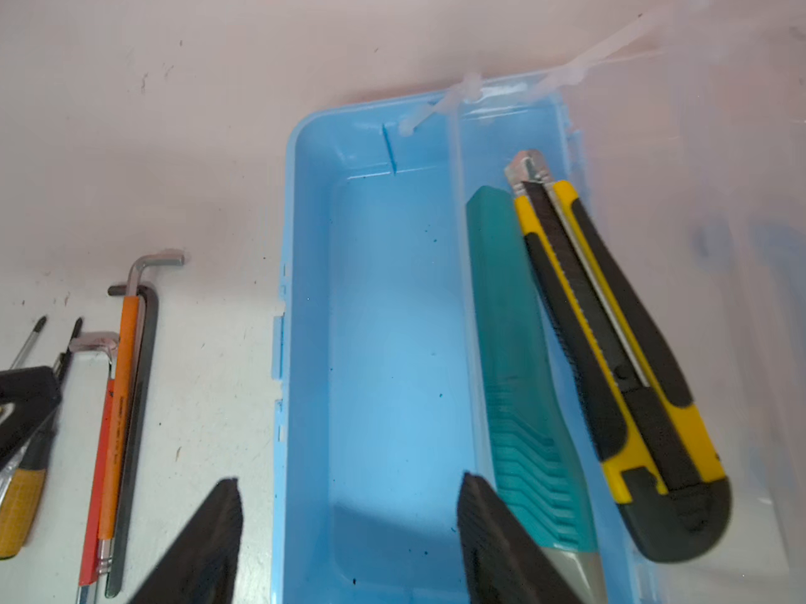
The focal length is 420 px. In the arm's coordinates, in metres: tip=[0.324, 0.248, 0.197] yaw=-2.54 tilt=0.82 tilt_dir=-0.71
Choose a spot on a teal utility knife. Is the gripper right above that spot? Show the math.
Teal utility knife: pixel (521, 381)
Going straight down, the gripper lands at: (417, 440)
Offset right in the image ≈ 0.053 m
Offset up in the image ≈ 0.027 m
Image right, in the arm's axes = (cos(yaw), sin(yaw)) = (cos(-2.54), sin(-2.54)) = (-0.824, -0.566)
Image up, in the arm's axes = (-sin(yaw), cos(yaw)) = (0.566, -0.824)
Move = offset right · image right + offset up · image up = 0.053 · (-0.824, -0.566) + 0.027 · (0.566, -0.824) = (-0.028, -0.052) m
Target = tip + move = (0.324, 0.248) + (-0.028, -0.052) = (0.296, 0.196) m
Length of the move = √((-0.028)² + (-0.052)²) = 0.059 m
Lined up (within 0.02 m)? 0.059 ≥ 0.02, so no
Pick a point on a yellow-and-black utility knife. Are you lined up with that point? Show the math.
Yellow-and-black utility knife: pixel (625, 354)
Going straight down, the gripper lands at: (417, 440)
Offset right in the image ≈ 0.094 m
Offset up in the image ≈ 0.036 m
Image right, in the arm's axes = (cos(yaw), sin(yaw)) = (cos(-2.54), sin(-2.54)) = (-0.824, -0.566)
Image up, in the arm's axes = (-sin(yaw), cos(yaw)) = (0.566, -0.824)
Move = offset right · image right + offset up · image up = 0.094 · (-0.824, -0.566) + 0.036 · (0.566, -0.824) = (-0.057, -0.083) m
Target = tip + move = (0.324, 0.248) + (-0.057, -0.083) = (0.267, 0.165) m
Length of the move = √((-0.057)² + (-0.083)²) = 0.101 m
Lined up (within 0.02 m)? 0.101 ≥ 0.02, so no
